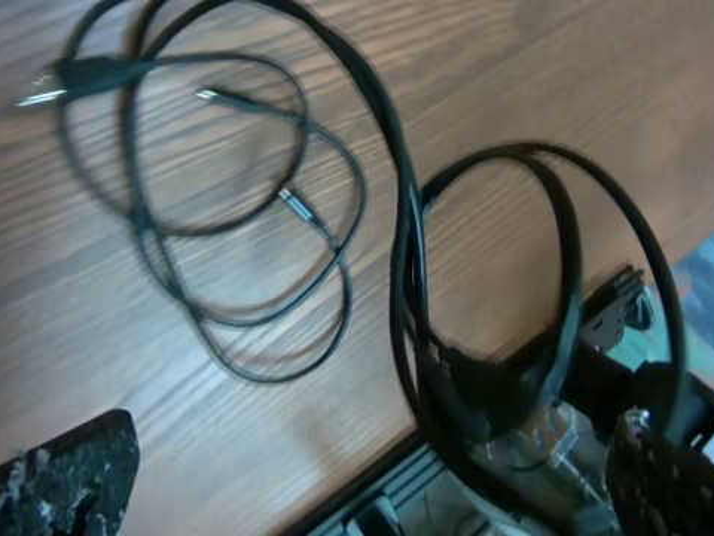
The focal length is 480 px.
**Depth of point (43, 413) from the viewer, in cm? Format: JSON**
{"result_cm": 28.4}

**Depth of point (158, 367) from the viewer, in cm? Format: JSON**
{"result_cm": 30.9}

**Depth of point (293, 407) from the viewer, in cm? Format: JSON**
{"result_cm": 37.6}

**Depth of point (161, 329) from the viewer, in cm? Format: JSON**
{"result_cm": 30.1}

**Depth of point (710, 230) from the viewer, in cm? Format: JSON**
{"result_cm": 63.7}

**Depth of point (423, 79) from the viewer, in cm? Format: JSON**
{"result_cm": 33.0}

